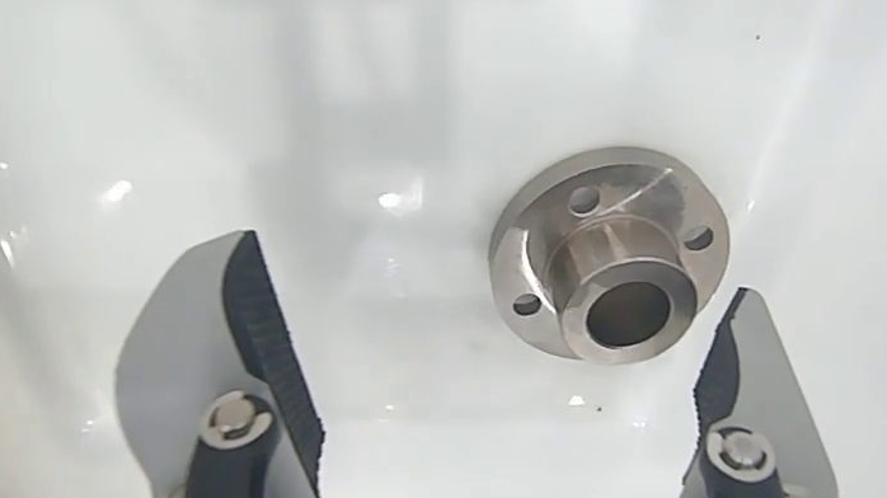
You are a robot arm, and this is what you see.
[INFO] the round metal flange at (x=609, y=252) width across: 5.8 cm
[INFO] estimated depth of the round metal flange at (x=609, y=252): 13.2 cm
